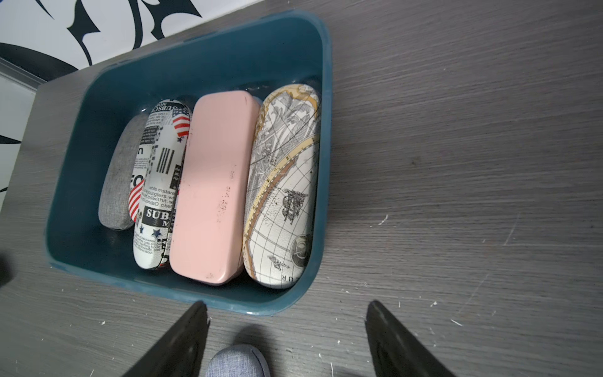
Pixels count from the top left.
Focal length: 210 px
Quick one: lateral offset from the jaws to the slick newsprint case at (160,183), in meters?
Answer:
0.127 meters to the left to line up with the slick newsprint case at (160,183).
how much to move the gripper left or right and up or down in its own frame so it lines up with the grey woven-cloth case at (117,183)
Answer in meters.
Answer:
The alignment correction needed for the grey woven-cloth case at (117,183) in the tool frame is 0.232 meters to the left and 0.029 meters down.
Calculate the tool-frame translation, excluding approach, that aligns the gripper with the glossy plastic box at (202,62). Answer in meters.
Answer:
In the gripper's own frame, pointing the fingers straight at the glossy plastic box at (202,62) calls for a shift of 0.108 meters to the left and 0.103 meters up.
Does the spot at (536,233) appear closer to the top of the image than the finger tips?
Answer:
Yes.
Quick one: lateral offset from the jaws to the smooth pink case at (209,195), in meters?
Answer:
0.073 meters to the left to line up with the smooth pink case at (209,195).
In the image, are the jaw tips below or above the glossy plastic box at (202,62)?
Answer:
The jaw tips appear below the glossy plastic box at (202,62) in the image.
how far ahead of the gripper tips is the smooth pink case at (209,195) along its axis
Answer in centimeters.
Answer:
10.2 centimeters ahead.
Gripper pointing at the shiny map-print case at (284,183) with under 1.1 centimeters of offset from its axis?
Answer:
no
